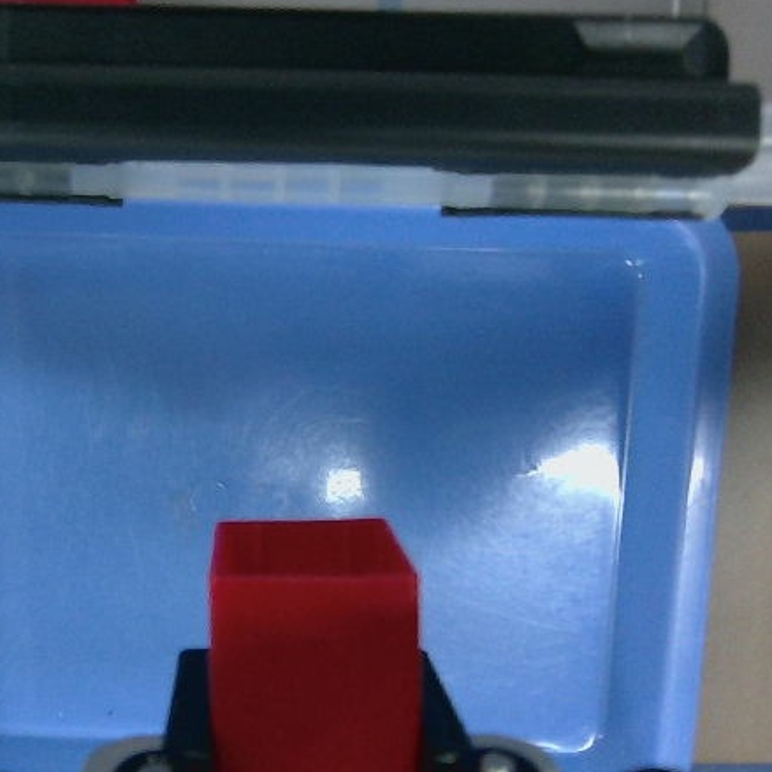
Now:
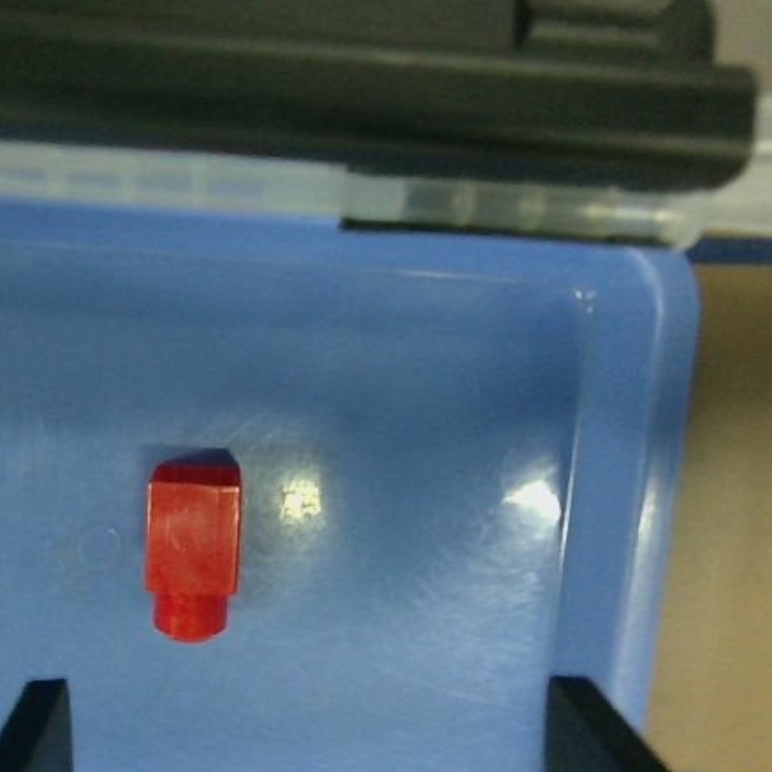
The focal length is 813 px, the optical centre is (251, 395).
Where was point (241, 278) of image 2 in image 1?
[327, 259]
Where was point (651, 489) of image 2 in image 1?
[701, 433]
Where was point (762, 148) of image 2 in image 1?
[767, 142]
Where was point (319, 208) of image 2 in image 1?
[424, 200]
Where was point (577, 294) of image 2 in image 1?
[628, 262]
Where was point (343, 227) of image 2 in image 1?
[444, 214]
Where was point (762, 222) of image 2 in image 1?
out of view
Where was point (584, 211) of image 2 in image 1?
[632, 194]
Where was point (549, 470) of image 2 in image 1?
[608, 419]
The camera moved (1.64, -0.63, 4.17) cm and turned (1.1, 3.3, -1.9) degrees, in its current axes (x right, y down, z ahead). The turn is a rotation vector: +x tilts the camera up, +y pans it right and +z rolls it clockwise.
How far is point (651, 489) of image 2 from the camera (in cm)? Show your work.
Match in image 1: (701, 433)
Lens distortion: small
With the camera's turn undone = (701, 433) rotated by (-1.1, -3.3, 1.9) degrees = (640, 461)
Shift in y = 461 - 489 = -28 px
Pixels from centre = 461 - 395 = 66 px
Depth = (focal length · move down - pixels from centre · move ahead) / shift = (813 · (-0.63) - 66 · 4.17) / (-28) = (-512.19 - 275.22) / (-28) = -787.41 / (-28) = 28.1 cm
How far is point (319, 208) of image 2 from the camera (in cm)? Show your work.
Match in image 1: (424, 200)
Lens distortion: small
With the camera's turn undone = (424, 200) rotated by (-1.1, -3.3, 1.9) degrees = (381, 223)
Shift in x = 381 - 319 = 62 px
Pixels from centre = 381 - 251 = 130 px
Depth = (focal length · move right - pixels from centre · move ahead) / shift = (813 · 1.64 - 130 · 4.17) / 62 = (1333.32 - 542.1) / 62 = 791.22 / 62 = 12.8 cm
